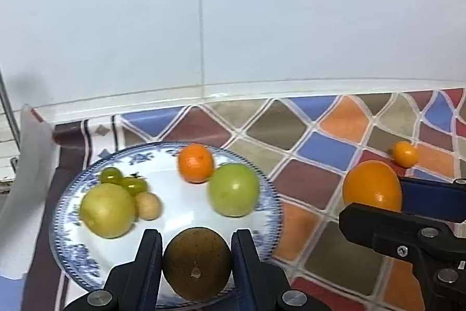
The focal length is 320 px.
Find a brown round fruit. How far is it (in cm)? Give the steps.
Pixel: (198, 255)
Endpoints: (172, 238), (223, 289)
Apparent span = sqrt((223 - 172)**2 + (289 - 238)**2) = 72 px
Physical span ~ 2.7 cm
Depth = focal length * physical span / apparent span = 320 * 2.7 / 72 = 12.0 cm
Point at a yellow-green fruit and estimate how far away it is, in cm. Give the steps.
Pixel: (109, 208)
Endpoints: (89, 190), (128, 229)
Apparent span = sqrt((128 - 89)**2 + (229 - 190)**2) = 55 px
Physical span ~ 4.8 cm
Depth = focal length * physical span / apparent span = 320 * 4.8 / 55 = 27.9 cm
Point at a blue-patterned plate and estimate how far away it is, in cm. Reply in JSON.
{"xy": [83, 253], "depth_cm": 25.5}
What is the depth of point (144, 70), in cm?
38.5
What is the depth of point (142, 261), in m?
0.099
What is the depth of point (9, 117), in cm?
29.1
